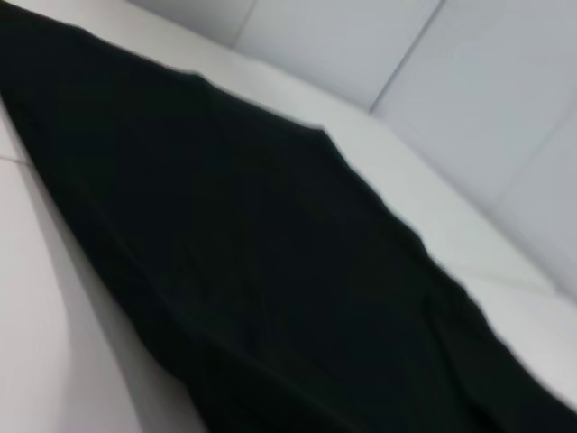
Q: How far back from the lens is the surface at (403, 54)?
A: About 1.271 meters.
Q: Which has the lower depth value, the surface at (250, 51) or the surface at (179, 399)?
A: The surface at (179, 399).
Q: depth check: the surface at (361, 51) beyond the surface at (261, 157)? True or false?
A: True.
